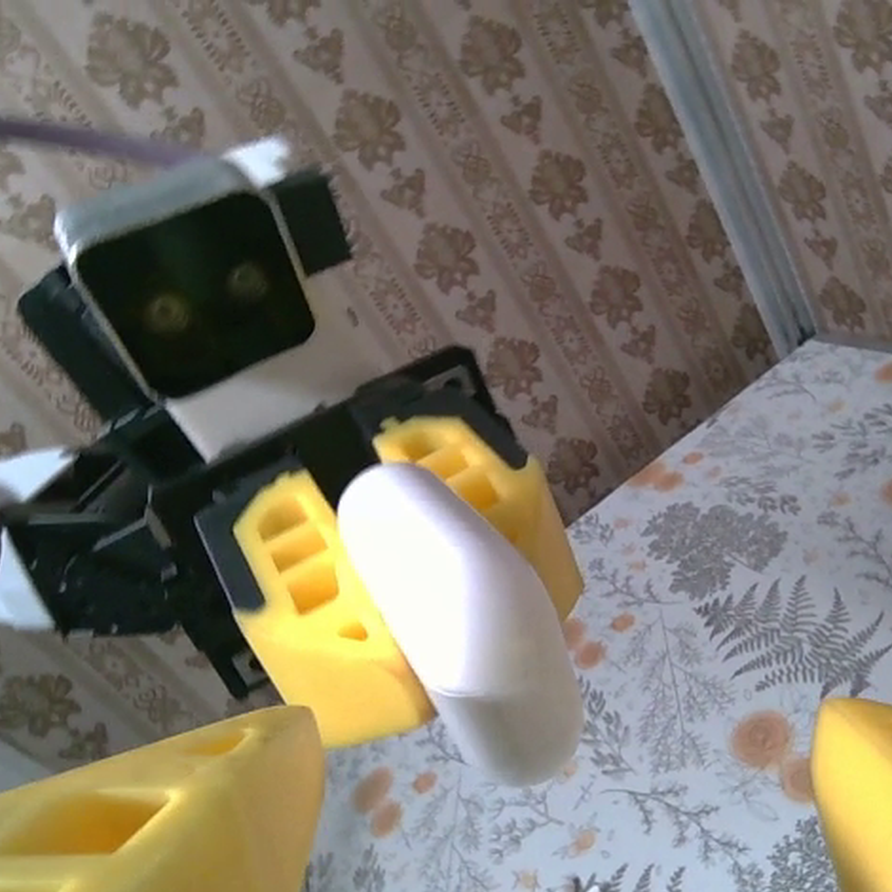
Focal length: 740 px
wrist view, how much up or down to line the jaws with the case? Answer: Up 5 millimetres
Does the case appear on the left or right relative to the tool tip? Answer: Left
